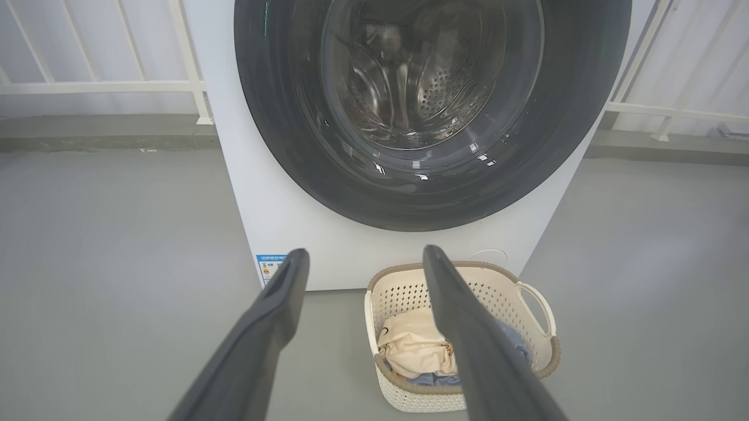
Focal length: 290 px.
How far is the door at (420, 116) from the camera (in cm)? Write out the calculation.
Real size: about 45.1 cm
Endpoints: (251, 116), (597, 116)
Size in pixels = 597 - 251 = 346 px
Depth = focal length * real size / size in pixels = 290 * 45.1 / 346 = 37.8 cm
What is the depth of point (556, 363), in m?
0.394
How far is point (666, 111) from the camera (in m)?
1.302
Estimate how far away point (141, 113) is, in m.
1.160
